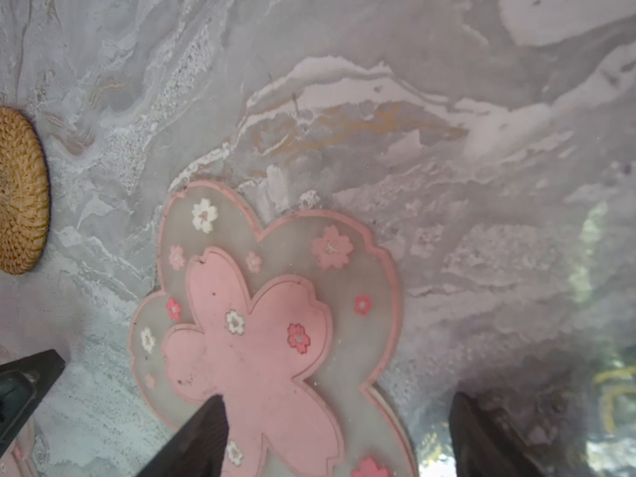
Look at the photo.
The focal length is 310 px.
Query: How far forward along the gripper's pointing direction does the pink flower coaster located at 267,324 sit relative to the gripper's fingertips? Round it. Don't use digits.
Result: four centimetres
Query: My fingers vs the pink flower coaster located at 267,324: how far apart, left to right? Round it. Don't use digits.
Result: left by three centimetres
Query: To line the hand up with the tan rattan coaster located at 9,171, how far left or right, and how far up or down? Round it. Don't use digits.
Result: left by twenty-two centimetres, then up by three centimetres
